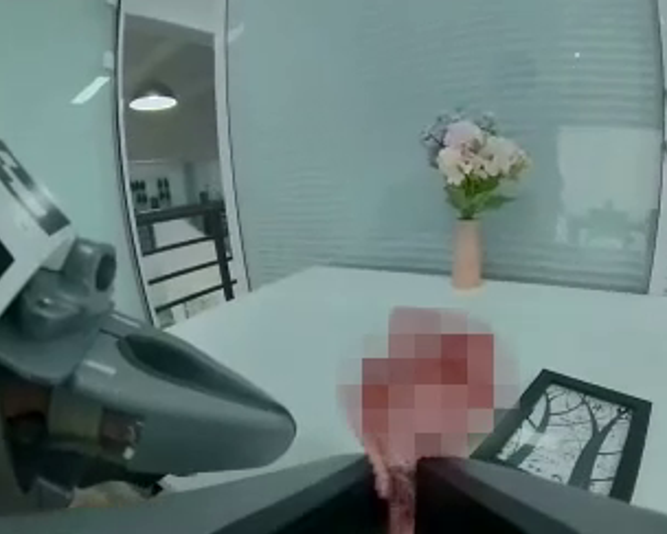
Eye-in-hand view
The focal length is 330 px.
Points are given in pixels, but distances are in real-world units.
the point at (382, 124) to the point at (470, 256) dist: 14 inches
the point at (505, 508) to the point at (420, 53) dist: 30 inches
the point at (525, 328) to the point at (540, 429) dist: 8 inches
estimated depth of the point at (540, 429): 8 inches
the point at (525, 328) vs the point at (512, 198) farther: the point at (512, 198)
the point at (470, 256) depth value: 22 inches
depth to the point at (505, 508): 2 inches
